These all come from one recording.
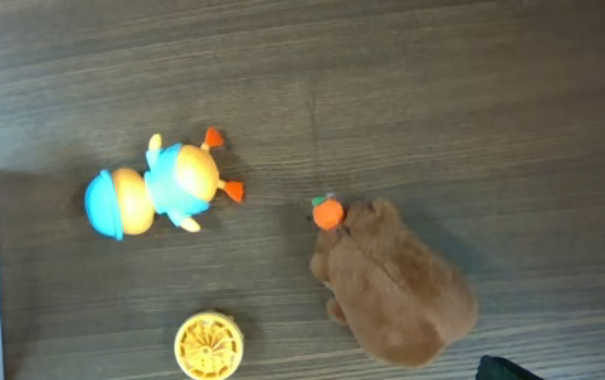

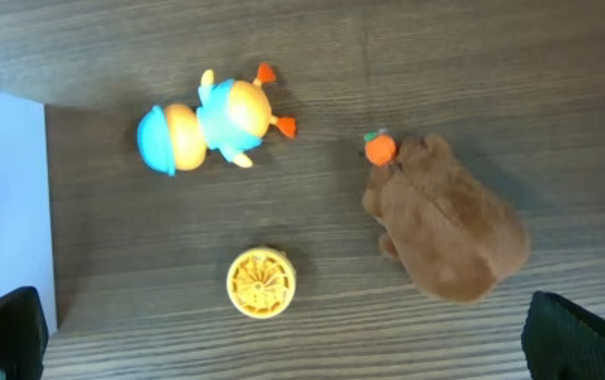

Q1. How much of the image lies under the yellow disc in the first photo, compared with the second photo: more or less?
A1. less

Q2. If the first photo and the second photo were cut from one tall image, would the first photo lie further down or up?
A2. up

